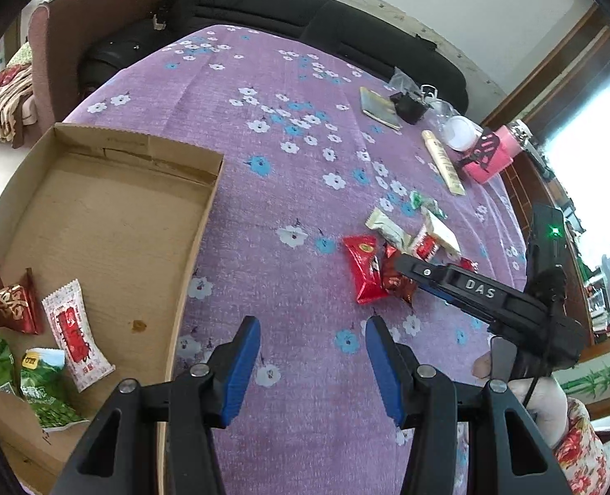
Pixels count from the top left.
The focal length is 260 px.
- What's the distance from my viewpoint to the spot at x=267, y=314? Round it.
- 19 centimeters
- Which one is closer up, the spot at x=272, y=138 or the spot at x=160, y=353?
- the spot at x=160, y=353
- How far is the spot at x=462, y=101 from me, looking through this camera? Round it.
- 117 centimeters
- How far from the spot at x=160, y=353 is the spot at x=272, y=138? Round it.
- 25 centimeters
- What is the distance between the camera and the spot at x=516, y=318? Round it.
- 11 centimeters
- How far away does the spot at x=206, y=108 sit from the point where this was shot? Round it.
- 26 centimeters
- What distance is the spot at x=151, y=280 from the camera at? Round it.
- 16 centimeters
